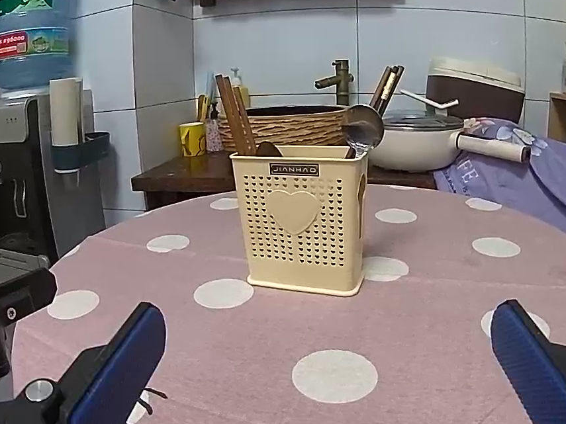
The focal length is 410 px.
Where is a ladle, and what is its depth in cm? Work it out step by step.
Position in the image: (365, 137)
Opposite edges: (360, 104), (366, 152)
Apparent size = √((366 − 360)² + (152 − 104)²) = 48 px
Real size ≈ 5.0 cm
Depth = focal length × real size ÷ apparent size = 410 × 5.0 ÷ 48 = 42.7 cm
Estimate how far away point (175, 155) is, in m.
1.29
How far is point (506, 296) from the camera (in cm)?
41.5
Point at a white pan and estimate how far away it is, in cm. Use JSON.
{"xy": [420, 142], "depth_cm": 93.3}
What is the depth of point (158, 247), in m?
0.58
